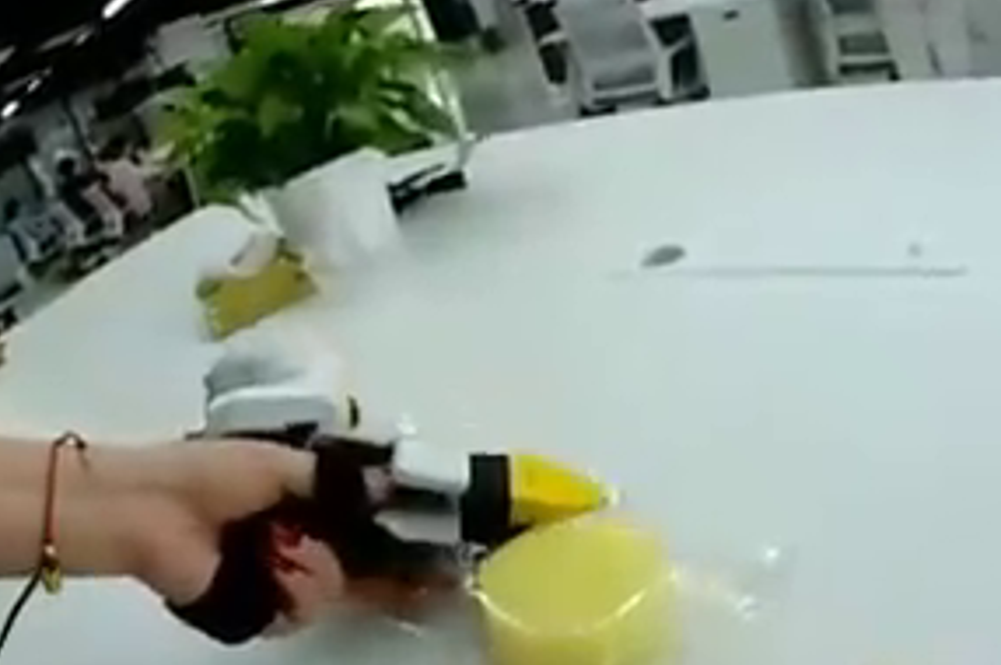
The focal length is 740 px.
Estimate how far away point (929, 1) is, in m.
1.97
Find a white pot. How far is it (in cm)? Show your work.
Location: (334, 215)
Endpoints: (289, 240), (386, 192)
Size in pixels = sqrt((386 - 289)^2 + (240 - 192)^2) = 108 px
Actual size: about 13.3 cm
Distance = focal length * actual size / size in pixels = 740 * 13.3 / 108 = 91.1 cm
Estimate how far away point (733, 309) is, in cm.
47.8
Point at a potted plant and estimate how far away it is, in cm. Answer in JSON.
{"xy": [295, 120], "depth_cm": 79.3}
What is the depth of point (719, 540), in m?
0.31
